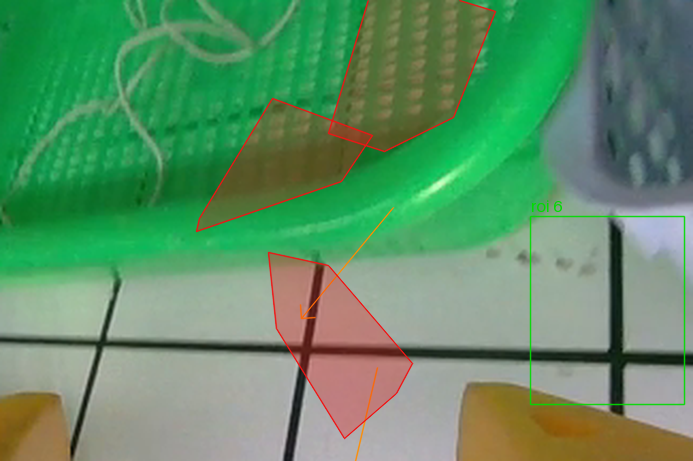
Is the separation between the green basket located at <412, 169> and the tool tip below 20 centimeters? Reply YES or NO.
YES
